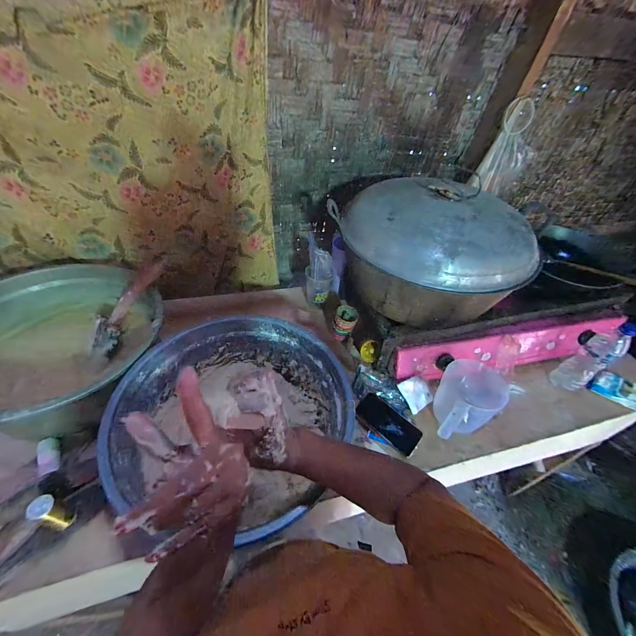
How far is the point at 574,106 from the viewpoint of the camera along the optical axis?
99.1 cm

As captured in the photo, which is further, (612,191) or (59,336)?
(612,191)

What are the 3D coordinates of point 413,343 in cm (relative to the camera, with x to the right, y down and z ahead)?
(24.1, 6.5, 72.2)

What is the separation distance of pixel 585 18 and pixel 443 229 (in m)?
0.904

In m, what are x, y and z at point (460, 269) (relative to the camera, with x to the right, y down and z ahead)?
(0.271, -0.092, 0.542)

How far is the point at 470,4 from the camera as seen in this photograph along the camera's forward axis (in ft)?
2.385

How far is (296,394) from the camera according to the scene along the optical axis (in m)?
0.658

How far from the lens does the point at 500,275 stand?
0.558 meters

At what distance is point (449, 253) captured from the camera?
54.6cm

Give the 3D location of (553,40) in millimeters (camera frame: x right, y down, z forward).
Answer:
(615, -725, 746)

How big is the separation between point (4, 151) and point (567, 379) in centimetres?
142.4

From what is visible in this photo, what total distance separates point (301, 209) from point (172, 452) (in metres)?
0.924

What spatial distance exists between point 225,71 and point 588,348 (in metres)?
1.070

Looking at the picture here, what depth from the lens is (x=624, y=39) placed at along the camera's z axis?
87.6 centimetres

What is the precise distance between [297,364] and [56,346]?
0.606 meters

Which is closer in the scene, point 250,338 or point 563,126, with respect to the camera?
point 250,338

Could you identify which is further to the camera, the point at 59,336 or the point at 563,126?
the point at 563,126

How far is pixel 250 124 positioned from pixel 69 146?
406 mm

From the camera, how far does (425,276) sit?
0.553 m

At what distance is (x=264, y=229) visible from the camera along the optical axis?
919 millimetres

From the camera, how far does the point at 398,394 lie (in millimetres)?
714

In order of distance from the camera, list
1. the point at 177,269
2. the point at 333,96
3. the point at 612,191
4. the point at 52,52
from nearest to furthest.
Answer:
the point at 52,52, the point at 333,96, the point at 177,269, the point at 612,191

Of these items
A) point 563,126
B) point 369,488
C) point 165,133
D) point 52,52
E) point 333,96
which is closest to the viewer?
point 369,488
